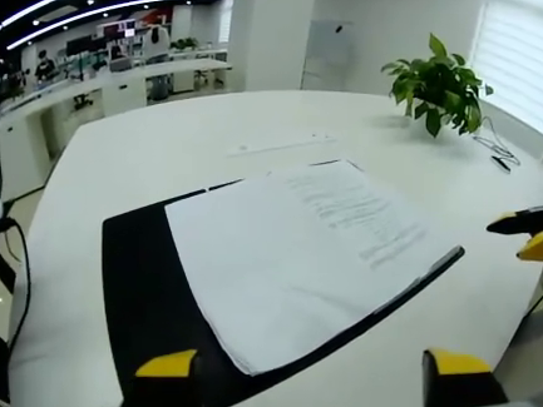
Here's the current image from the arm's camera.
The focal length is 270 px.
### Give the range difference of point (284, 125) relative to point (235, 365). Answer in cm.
around 52.6 cm

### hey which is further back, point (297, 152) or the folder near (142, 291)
point (297, 152)

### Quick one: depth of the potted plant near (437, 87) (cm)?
around 70.6 cm

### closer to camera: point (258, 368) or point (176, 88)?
point (258, 368)

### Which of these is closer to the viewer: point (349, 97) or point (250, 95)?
point (250, 95)

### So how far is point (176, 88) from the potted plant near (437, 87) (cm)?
around 474.9 cm

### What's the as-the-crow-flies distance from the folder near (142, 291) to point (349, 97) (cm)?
around 126.3 cm

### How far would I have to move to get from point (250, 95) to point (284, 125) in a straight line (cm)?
around 39.9 cm

